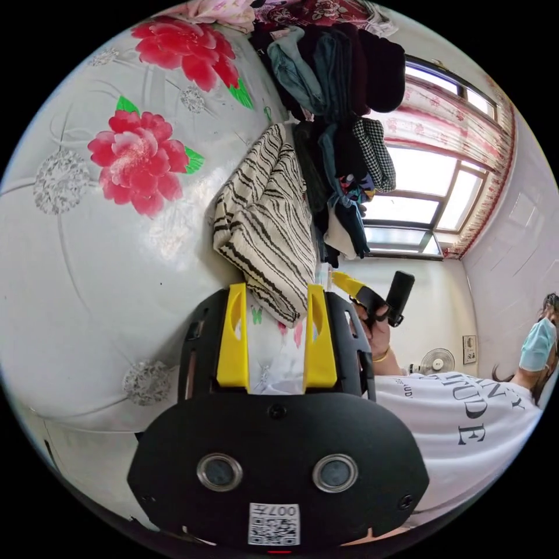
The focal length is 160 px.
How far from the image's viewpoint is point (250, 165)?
156mm

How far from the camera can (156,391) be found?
68 mm

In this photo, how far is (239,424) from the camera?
0.134ft

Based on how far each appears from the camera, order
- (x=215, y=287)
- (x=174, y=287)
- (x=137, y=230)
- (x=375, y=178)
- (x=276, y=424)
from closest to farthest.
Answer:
(x=276, y=424) < (x=137, y=230) < (x=174, y=287) < (x=215, y=287) < (x=375, y=178)

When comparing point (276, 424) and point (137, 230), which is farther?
point (137, 230)

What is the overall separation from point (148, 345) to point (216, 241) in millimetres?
85

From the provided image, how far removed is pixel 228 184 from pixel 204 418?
0.545 feet

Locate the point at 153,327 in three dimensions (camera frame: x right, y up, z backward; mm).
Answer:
(-73, -25, -75)

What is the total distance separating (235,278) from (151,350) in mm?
101

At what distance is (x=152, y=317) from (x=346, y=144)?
1.902 feet

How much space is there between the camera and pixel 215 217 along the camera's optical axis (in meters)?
0.123

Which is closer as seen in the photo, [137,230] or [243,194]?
[137,230]

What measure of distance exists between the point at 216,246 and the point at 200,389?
9.7cm

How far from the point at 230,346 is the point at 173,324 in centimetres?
4.6

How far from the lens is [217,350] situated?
72 mm

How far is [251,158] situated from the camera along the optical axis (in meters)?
0.157

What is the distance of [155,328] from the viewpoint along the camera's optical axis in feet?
0.250

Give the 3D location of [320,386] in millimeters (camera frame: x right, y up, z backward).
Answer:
(17, -43, -60)

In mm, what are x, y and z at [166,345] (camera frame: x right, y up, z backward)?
(-70, -37, -82)

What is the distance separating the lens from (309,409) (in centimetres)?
4.6

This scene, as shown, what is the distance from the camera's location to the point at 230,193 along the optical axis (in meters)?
0.132

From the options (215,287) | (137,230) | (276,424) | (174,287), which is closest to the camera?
(276,424)
